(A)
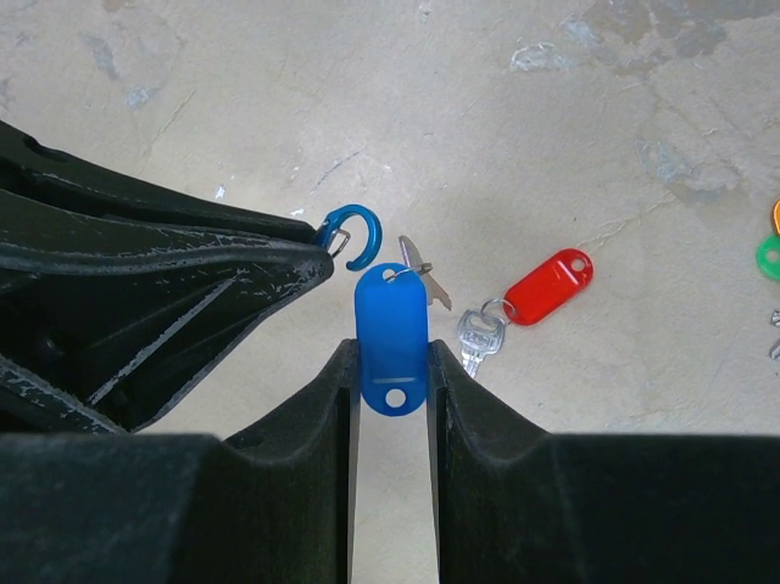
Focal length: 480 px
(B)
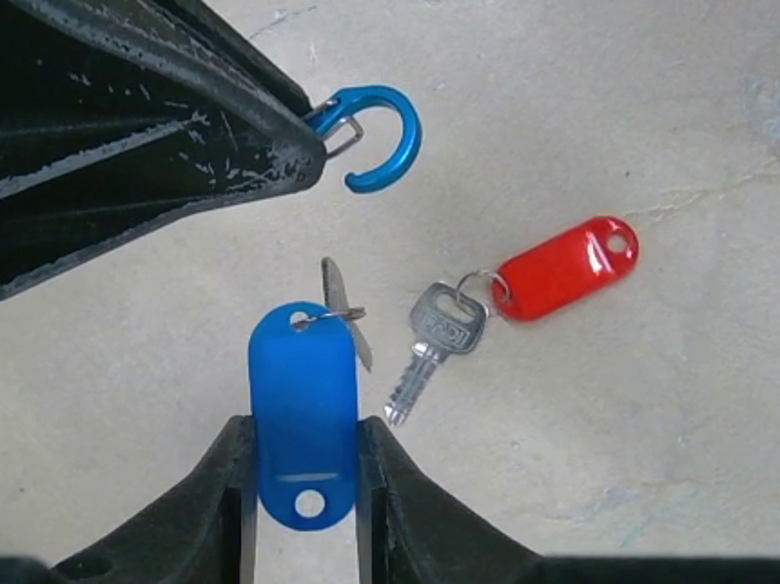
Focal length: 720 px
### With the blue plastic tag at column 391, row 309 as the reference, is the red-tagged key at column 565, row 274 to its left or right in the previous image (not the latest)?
Right

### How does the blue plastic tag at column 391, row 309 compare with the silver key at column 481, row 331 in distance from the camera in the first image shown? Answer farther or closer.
Closer

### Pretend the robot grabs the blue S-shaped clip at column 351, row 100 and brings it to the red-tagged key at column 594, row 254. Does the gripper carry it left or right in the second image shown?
Right

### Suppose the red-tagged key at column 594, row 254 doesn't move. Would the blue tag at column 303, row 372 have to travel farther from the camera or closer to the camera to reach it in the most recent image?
Farther

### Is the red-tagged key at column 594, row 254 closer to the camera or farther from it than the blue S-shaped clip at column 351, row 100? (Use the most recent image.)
Farther

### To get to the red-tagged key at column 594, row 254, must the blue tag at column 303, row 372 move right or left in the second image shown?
Right

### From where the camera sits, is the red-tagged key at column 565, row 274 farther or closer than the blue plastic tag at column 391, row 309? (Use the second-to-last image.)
Farther

